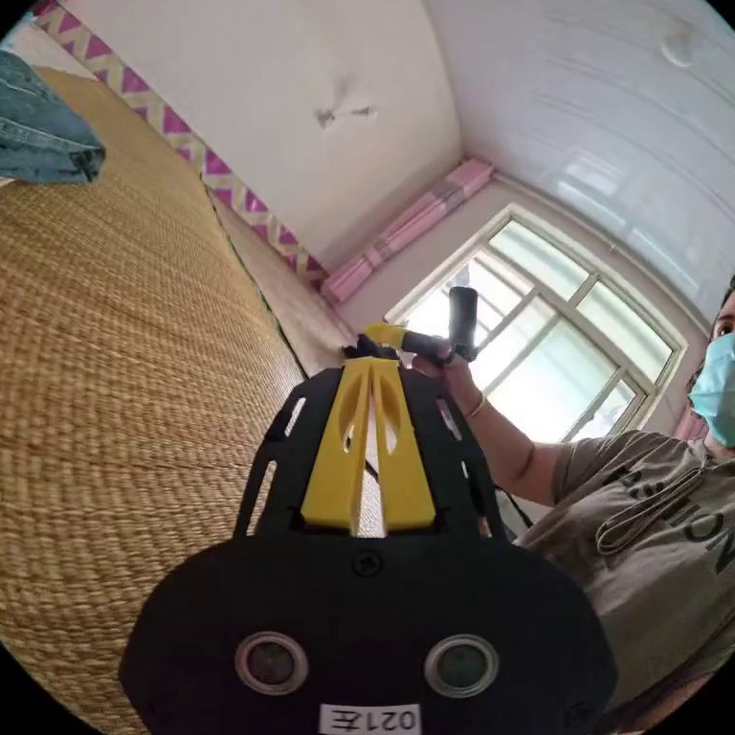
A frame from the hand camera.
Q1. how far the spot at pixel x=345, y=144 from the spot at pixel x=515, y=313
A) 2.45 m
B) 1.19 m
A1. A)

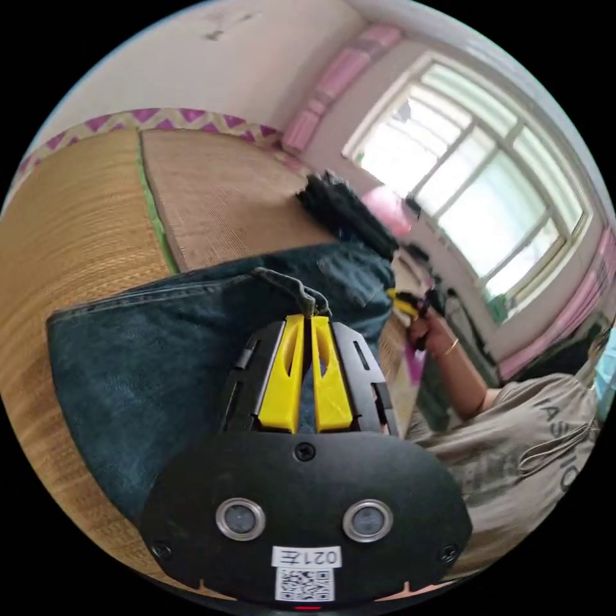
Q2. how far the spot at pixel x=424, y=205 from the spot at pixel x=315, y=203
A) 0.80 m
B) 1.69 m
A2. B)

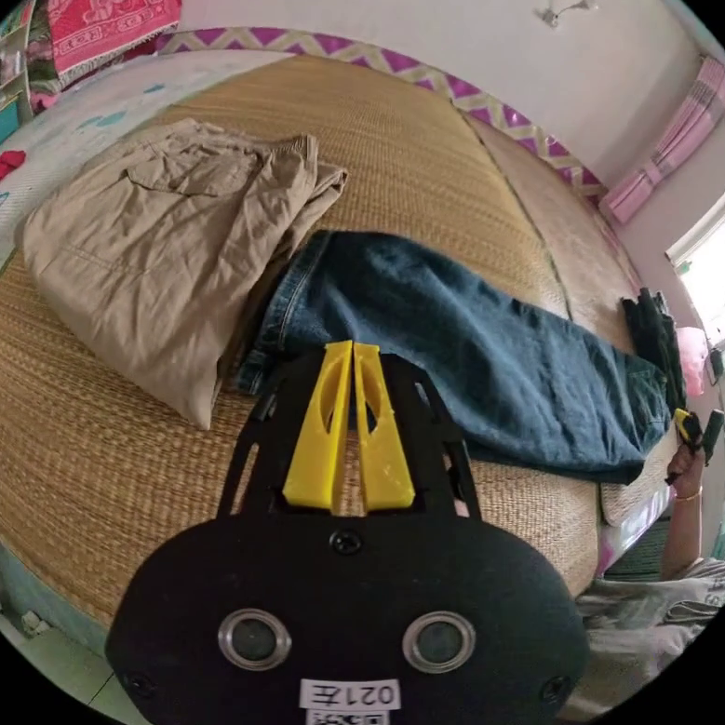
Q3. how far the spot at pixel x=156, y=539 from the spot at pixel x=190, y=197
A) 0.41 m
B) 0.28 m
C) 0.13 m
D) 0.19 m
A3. A)

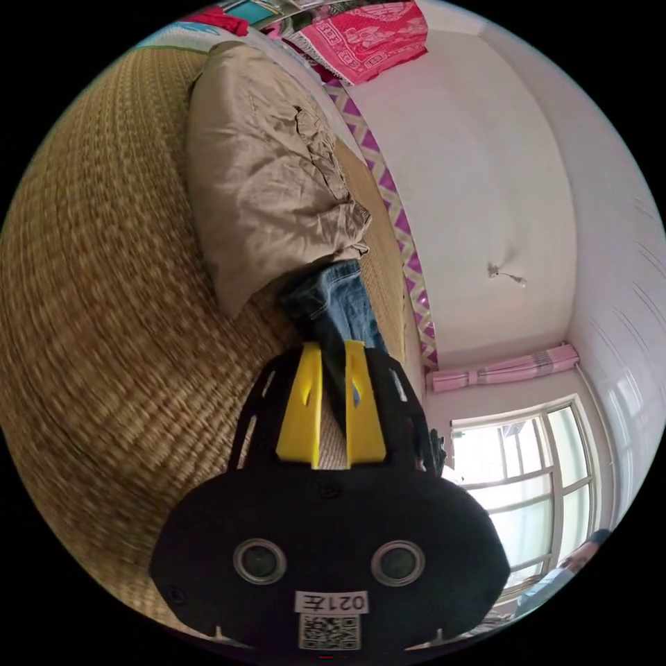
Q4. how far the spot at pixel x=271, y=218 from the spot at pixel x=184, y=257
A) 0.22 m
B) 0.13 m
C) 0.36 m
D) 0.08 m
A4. D)

